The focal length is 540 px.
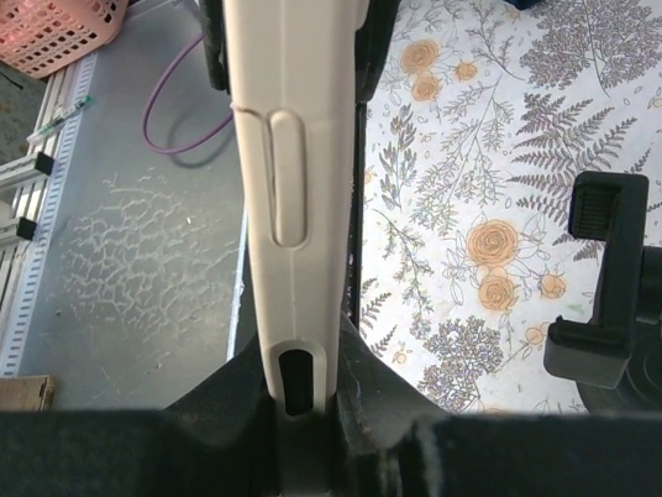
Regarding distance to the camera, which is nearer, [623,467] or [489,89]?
[623,467]

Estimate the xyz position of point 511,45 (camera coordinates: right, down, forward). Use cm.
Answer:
(16.3, -18.3, 48.8)

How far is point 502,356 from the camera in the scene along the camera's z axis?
1.300 feet

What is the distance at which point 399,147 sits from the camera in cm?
50.5

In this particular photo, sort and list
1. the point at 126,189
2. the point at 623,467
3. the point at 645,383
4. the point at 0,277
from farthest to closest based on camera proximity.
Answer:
the point at 0,277 > the point at 126,189 > the point at 645,383 > the point at 623,467

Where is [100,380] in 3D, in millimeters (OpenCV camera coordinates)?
(-256, 146, 580)

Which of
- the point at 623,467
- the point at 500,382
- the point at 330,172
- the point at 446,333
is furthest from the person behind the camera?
the point at 446,333

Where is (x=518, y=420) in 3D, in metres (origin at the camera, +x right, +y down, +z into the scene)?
(0.012, 0.011, 0.035)

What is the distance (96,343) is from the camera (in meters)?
0.603

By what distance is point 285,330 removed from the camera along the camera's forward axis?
0.264ft

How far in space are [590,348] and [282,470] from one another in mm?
119

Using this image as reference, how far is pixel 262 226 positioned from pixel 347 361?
0.044 meters

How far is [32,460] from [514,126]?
1.555 feet

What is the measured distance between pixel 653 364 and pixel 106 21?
83.2 cm

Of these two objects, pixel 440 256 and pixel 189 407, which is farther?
pixel 440 256

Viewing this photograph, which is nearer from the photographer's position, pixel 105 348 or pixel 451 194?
pixel 451 194

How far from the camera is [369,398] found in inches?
3.34

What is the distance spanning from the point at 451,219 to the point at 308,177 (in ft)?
1.327

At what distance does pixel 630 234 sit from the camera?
0.185 m

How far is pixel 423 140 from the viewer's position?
19.53 inches

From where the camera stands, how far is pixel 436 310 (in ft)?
1.418

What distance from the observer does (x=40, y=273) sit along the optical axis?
707mm

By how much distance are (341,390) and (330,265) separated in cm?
2.8
